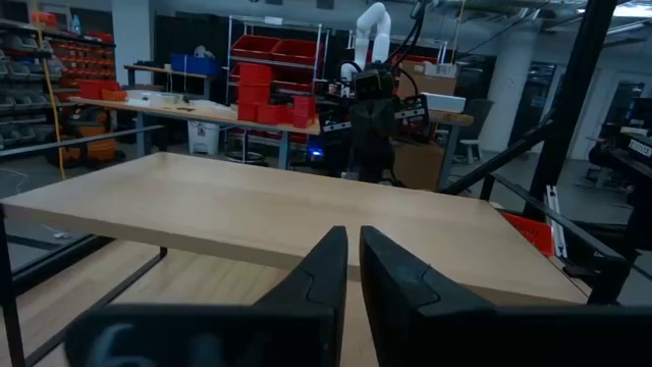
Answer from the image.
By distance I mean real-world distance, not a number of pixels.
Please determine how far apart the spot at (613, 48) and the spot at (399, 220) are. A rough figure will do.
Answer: approx 20 ft
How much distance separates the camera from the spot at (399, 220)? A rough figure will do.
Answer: About 1 ft from the camera.
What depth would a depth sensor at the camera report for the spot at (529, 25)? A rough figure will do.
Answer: Estimated at 15 ft.
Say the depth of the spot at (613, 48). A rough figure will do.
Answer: Depth: 15 ft.
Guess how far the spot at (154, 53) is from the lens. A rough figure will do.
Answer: 15 ft, roughly.
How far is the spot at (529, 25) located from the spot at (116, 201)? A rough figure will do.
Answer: Roughly 19 ft.
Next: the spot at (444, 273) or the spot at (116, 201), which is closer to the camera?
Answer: Pretty sure it's the spot at (444, 273).
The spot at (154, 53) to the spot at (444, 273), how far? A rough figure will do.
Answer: Around 17 ft, point to point.
